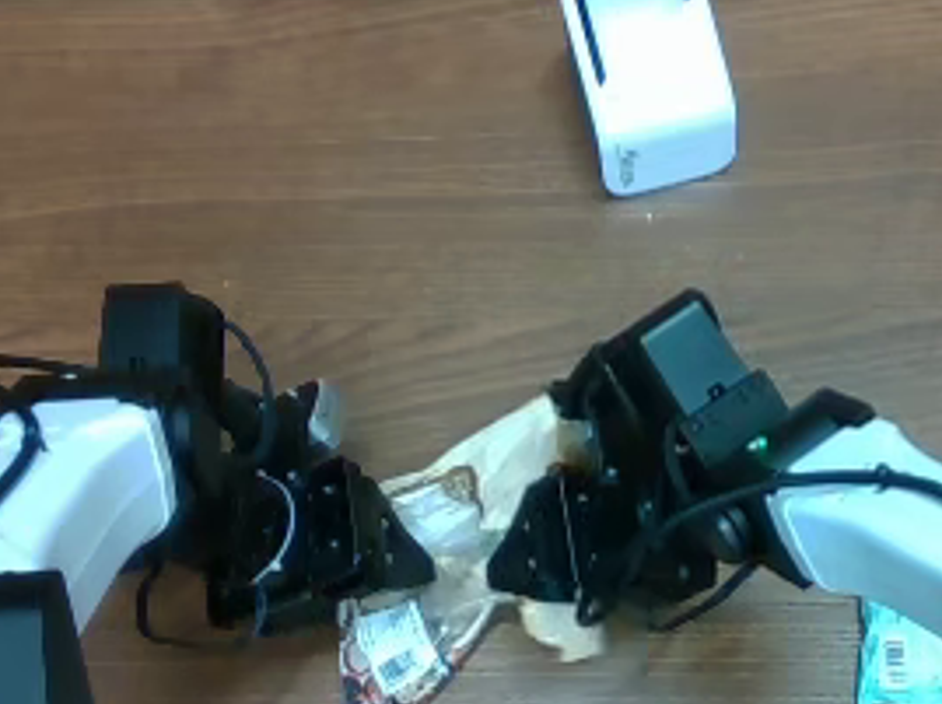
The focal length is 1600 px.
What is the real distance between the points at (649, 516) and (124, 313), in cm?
27.2
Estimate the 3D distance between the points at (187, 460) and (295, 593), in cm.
14.6
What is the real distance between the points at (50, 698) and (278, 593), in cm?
35.5
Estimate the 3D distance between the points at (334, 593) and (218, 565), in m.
0.065
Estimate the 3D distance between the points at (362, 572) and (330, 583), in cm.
1.8
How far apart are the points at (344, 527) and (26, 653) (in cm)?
34.7
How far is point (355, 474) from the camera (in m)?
0.838
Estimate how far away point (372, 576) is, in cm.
83.3
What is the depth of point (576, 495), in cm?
82.9
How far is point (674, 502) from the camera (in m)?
0.799
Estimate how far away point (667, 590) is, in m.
0.861
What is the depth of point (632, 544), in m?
0.822
